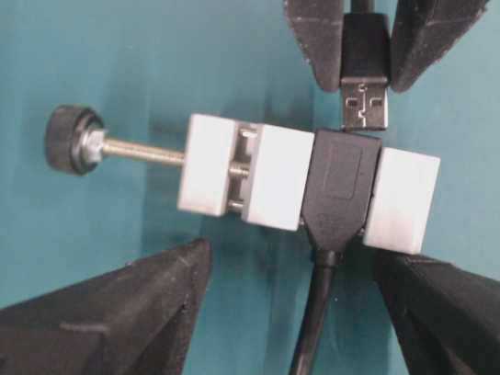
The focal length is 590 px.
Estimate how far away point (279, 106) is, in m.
0.176
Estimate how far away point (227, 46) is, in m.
0.179
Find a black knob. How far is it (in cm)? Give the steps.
Position in the image: (70, 123)
Endpoints: (65, 171), (79, 106)
Size in the image = √((79 − 65)² + (171 − 106)²) = 66 px
True size ≈ 1.8 cm
Depth = focal length × true size / size in the image = 590 × 1.8 / 66 = 16.1 cm
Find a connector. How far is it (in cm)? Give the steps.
Position in the image: (366, 40)
Endpoints: (342, 72), (389, 72)
Size in the image = 389 − 342 = 47 px
True size ≈ 1.2 cm
Depth = focal length × true size / size in the image = 590 × 1.2 / 47 = 15.1 cm
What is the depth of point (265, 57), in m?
0.178
